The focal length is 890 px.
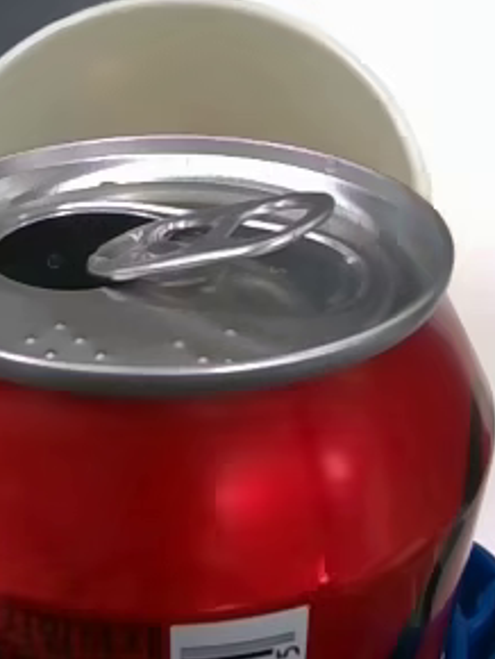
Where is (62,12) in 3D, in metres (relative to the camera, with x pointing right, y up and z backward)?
(-0.341, 0.585, -1.581)

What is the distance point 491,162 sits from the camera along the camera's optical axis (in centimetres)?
62.4

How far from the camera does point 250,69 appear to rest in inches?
16.37

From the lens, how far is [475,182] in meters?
0.618

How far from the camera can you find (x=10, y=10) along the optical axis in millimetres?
1582

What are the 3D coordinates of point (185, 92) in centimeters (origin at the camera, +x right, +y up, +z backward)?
(-3.1, 11.9, -43.8)

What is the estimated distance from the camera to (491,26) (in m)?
0.664

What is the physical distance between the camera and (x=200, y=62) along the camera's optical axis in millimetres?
419

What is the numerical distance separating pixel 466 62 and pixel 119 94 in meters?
0.325

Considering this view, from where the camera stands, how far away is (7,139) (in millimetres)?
403

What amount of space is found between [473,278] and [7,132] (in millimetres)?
327

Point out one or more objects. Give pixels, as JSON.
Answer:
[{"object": "can", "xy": [169, 519]}]

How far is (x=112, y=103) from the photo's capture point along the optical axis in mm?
435
